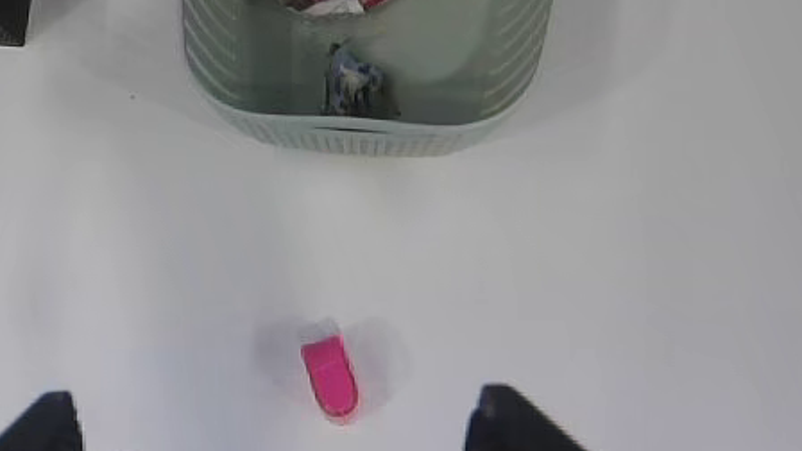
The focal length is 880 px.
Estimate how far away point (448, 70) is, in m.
0.443
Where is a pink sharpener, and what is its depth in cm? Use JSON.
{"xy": [326, 357], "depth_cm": 39.4}
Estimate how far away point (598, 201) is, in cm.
42.4
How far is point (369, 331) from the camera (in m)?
0.423
